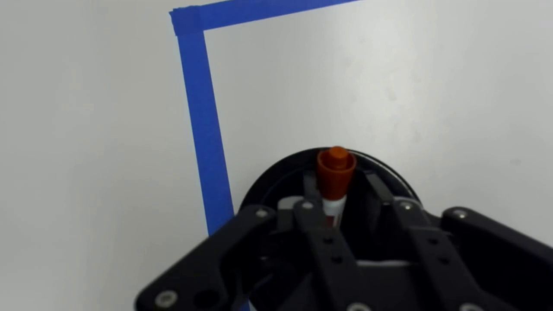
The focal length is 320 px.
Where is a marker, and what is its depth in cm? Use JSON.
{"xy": [337, 161], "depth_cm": 14.9}
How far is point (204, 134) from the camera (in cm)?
27.4
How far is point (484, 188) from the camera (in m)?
0.255
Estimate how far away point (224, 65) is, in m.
0.279
